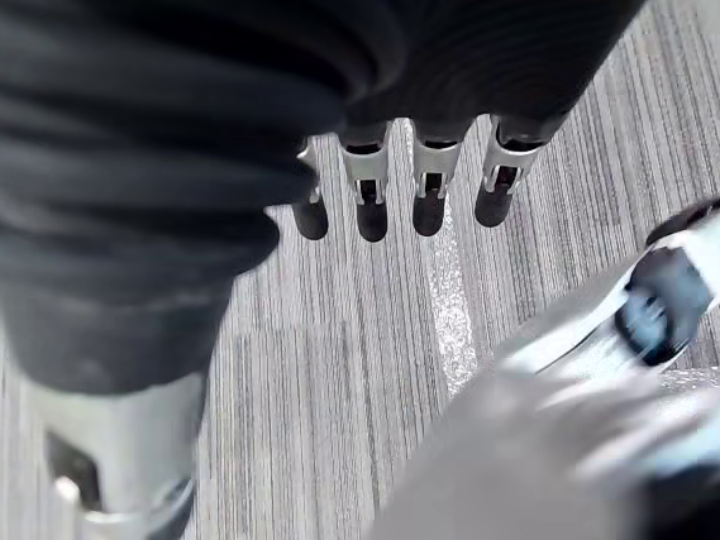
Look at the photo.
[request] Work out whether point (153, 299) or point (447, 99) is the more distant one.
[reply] point (447, 99)
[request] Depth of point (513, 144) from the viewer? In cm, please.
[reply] about 11.6 centimetres
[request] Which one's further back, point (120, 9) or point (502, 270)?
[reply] point (502, 270)
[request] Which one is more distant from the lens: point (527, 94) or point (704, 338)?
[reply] point (704, 338)
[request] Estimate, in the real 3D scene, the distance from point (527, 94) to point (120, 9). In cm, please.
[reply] about 7.2 centimetres
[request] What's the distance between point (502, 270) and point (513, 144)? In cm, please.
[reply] about 50.9 centimetres
